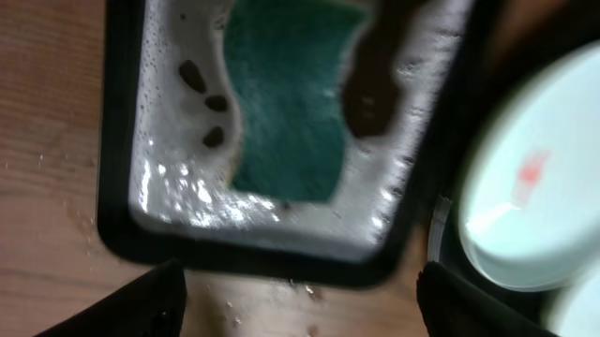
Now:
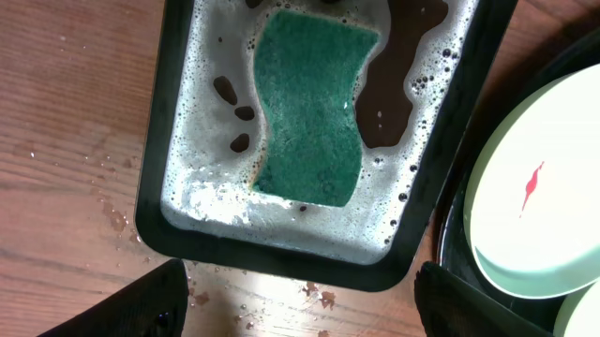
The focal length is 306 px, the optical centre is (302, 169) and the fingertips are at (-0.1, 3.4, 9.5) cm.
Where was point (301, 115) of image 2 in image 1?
[279, 106]
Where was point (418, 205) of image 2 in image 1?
[413, 200]
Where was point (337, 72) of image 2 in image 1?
[319, 55]
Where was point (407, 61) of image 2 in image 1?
[397, 41]
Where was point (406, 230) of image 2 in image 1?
[399, 227]
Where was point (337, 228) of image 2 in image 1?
[324, 226]
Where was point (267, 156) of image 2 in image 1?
[244, 153]
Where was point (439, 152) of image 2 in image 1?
[436, 142]
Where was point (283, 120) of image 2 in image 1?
[259, 112]
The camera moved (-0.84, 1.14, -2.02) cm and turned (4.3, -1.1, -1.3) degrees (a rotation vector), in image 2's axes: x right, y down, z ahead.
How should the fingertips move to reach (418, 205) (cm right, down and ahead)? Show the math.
Same point in image 1: (413, 200)
Lens distortion: small
With the camera's turn undone = (413, 200) rotated by (-4.3, 1.1, 1.3) degrees = (420, 226)
Disparity in y = 226 - 205 = 21 px
Pixels from centre = 226 - 169 = 57 px
Depth = (focal length · move down - pixels from centre · move ahead) / disparity = (306 · 1.14 - 57 · (-2.02)) / 21 = (348.84 - (-115.14)) / 21 = 463.98 / 21 = 22.1 cm
Right of the camera = (x - centre x) · depth / focal length = (418 - 302) · 22.1 / 306 = 8.4 cm
Down from the camera = (y - centre y) · depth / focal length = (205 - 169) · 22.1 / 306 = 2.6 cm
From the fingertips = (right, down, depth) - fingertips = (8.4, 2.6, 22.1) - (-0.1, 3.4, 9.5) = (8.5, -0.8, 12.6) cm
Would closing now pinch that exact spot? no
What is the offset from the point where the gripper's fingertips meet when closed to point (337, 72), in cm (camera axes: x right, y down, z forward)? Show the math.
Same point in image 1: (319, 55)
Lens distortion: small
With the camera's turn undone = (319, 55) rotated by (-4.3, 1.1, 1.3) degrees = (327, 81)
Disparity in x = 327 - 337 = -10 px
Pixels from centre = 327 - 302 = 25 px
Depth = (focal length · move right - pixels from centre · move ahead) / disparity = (306 · (-0.84) - 25 · (-2.02)) / (-10) = (-257.04 - (-50.5)) / (-10) = -206.54 / (-10) = 20.7 cm
Right of the camera = (x - centre x) · depth / focal length = (337 - 302) · 20.7 / 306 = 2.4 cm
Down from the camera = (y - centre y) · depth / focal length = (72 - 169) · 20.7 / 306 = -6.6 cm
From the fingertips = (right, down, depth) - fingertips = (2.4, -6.6, 20.7) - (-0.1, 3.4, 9.5) = (2.5, -10.0, 11.2) cm
Would closing now pinch that exact spot? no
